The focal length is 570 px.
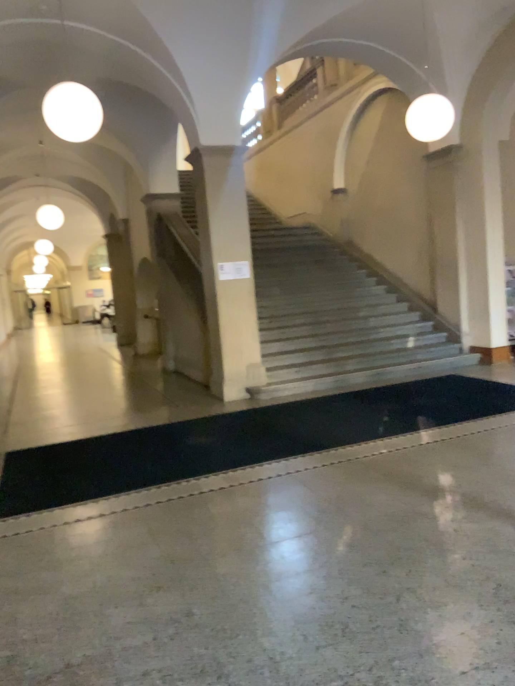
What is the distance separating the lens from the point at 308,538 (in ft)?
11.1

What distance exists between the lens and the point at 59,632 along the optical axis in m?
2.66

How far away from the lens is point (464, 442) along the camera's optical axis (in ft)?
16.0

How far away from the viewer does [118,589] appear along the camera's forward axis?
3002 millimetres

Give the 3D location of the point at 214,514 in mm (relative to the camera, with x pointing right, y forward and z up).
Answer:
(-282, 3873, -1211)

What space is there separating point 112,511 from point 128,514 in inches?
5.8

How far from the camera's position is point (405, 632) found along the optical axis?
2.46m

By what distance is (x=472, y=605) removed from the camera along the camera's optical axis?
8.56 feet

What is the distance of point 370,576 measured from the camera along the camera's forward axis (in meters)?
2.92

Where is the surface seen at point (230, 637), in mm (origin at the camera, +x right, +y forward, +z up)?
(-114, 2539, -1341)

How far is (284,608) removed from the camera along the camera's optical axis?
271 centimetres

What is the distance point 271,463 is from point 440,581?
7.10 ft

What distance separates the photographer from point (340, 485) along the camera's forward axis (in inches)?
166

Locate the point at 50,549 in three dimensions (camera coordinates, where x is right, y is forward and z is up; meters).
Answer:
(-1.27, 3.55, -1.32)
